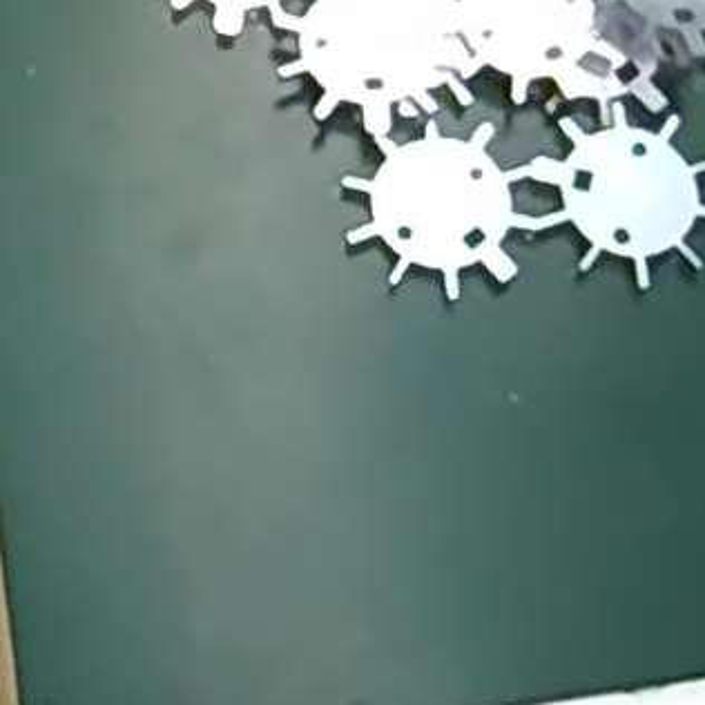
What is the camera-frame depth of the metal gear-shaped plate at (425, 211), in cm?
34.1
